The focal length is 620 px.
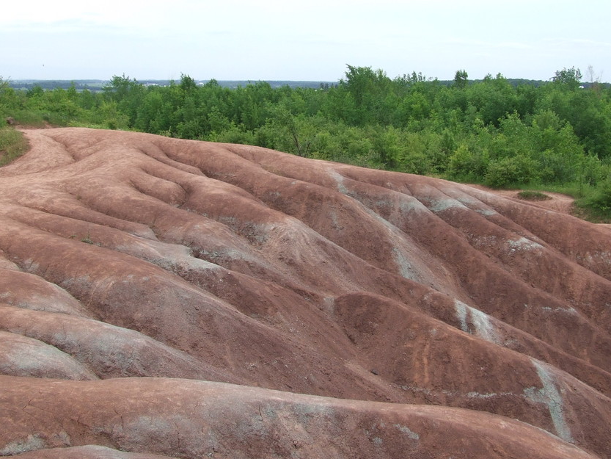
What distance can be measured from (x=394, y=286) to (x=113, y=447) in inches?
556

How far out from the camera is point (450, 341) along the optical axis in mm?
19565

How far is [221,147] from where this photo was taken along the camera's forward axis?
3120cm

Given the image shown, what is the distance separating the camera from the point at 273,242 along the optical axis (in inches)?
915

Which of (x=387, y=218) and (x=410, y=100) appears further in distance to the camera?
(x=410, y=100)

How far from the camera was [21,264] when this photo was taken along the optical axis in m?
18.2

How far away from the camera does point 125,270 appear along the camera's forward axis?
17.7m

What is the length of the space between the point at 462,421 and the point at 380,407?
6.11ft

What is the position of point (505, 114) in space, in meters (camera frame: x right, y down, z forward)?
(21.66, -12.50, 66.52)

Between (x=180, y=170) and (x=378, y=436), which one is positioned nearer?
(x=378, y=436)

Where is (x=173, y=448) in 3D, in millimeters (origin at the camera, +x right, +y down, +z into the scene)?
(-2376, 3936, 11180)

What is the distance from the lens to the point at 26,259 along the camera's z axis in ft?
59.9

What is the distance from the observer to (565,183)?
41.8 meters

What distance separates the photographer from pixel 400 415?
42.8 ft

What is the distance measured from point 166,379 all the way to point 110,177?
14582 mm

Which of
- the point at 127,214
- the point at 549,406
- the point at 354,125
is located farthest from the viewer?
the point at 354,125

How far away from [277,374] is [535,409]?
26.2 ft

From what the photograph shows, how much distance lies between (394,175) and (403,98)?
4996 centimetres

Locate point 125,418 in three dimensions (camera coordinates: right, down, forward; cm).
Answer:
(-326, 342, 1125)

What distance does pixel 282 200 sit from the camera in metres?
26.7

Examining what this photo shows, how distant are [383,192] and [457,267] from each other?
5039 millimetres

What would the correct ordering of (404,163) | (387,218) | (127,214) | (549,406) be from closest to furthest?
(549,406) → (127,214) → (387,218) → (404,163)

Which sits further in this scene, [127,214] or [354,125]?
[354,125]
